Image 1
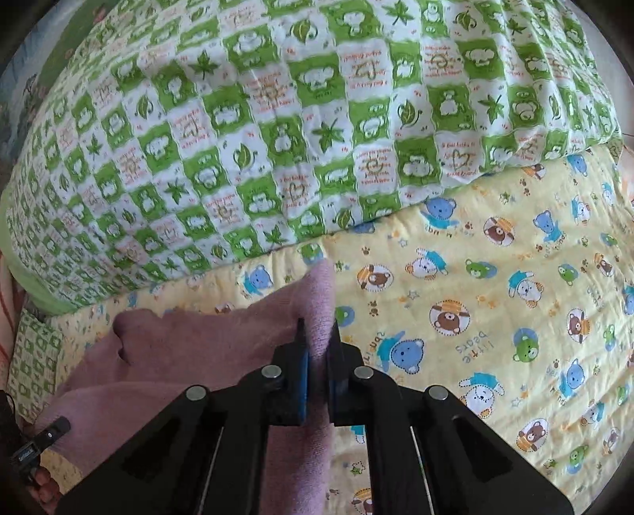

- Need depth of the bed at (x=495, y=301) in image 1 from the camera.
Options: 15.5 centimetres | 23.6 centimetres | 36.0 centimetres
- 15.5 centimetres
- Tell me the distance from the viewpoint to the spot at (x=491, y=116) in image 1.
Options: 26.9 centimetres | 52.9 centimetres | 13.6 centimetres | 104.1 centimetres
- 13.6 centimetres
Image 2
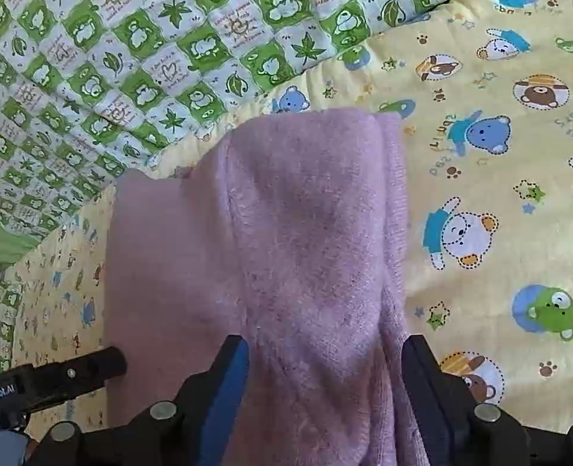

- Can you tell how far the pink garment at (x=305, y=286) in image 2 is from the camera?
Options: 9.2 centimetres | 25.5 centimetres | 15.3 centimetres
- 15.3 centimetres
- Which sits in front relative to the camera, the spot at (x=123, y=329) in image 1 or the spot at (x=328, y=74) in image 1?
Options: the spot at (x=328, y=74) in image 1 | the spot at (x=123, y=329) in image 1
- the spot at (x=328, y=74) in image 1
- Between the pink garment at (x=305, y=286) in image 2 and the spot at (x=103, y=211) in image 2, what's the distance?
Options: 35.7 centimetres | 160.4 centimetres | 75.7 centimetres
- 35.7 centimetres
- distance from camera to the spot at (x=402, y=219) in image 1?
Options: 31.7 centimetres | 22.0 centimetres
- 22.0 centimetres
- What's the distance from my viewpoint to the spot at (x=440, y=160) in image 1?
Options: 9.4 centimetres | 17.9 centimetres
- 17.9 centimetres
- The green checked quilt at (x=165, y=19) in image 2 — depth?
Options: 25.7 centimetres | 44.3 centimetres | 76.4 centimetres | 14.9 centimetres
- 25.7 centimetres
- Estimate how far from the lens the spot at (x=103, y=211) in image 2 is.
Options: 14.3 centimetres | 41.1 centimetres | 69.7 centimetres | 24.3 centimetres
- 41.1 centimetres
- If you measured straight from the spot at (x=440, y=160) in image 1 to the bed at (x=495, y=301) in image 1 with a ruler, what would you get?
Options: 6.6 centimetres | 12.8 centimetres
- 12.8 centimetres
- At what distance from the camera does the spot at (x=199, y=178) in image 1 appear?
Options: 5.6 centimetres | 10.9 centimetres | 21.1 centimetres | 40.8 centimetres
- 21.1 centimetres
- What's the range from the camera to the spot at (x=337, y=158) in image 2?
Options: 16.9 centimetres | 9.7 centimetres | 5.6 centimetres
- 16.9 centimetres
